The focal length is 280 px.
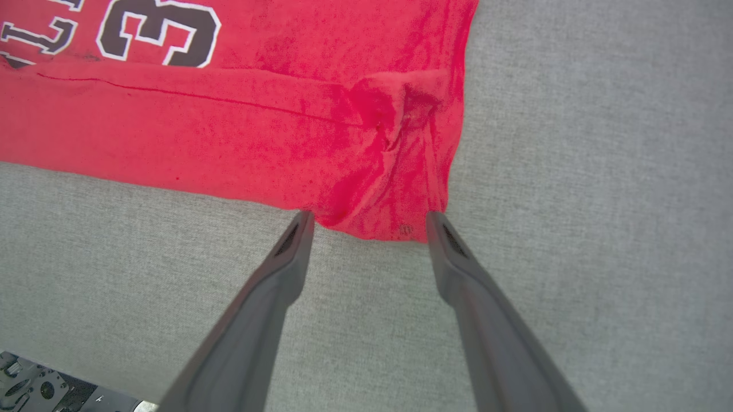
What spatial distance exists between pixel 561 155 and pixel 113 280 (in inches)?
10.52

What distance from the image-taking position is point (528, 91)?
0.15 m

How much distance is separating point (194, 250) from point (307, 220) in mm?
97

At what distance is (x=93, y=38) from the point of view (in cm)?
16.3

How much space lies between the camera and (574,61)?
5.96 inches

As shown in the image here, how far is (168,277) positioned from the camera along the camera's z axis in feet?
0.52

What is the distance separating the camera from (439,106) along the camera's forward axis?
5.61 inches

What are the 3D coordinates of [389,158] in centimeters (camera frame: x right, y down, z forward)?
(1.2, -2.2, 13.9)

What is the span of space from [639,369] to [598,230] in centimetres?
8.1

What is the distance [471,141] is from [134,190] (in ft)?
0.63

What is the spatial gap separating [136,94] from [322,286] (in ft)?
0.49

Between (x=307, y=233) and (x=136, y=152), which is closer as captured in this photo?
(x=307, y=233)

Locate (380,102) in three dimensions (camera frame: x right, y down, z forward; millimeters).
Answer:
(7, -48, 135)

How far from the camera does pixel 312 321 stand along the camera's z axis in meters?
0.15

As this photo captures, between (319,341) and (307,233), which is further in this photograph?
(319,341)

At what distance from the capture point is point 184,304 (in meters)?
0.16

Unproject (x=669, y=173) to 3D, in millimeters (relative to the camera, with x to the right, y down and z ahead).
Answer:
(167, -16, 146)

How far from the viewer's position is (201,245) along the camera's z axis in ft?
0.51

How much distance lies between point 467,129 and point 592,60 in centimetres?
8.2

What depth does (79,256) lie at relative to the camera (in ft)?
0.54

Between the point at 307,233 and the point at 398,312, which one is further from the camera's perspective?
the point at 398,312
